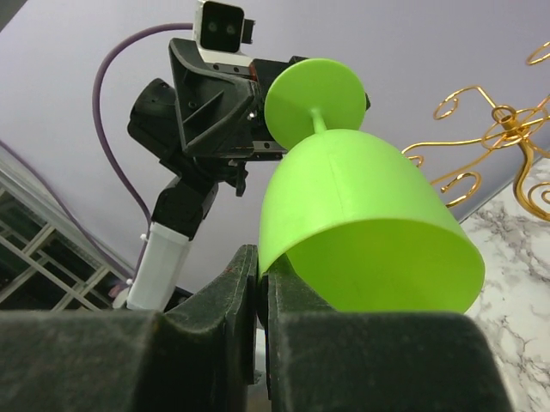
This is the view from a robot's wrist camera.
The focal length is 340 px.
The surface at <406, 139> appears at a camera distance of 739 mm.
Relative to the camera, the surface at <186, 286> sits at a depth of 808 mm.
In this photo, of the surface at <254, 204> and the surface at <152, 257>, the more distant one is the surface at <254, 204>.
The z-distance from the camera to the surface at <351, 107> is 234 mm.
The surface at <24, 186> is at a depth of 692 mm.
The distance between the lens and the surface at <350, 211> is 102 mm.
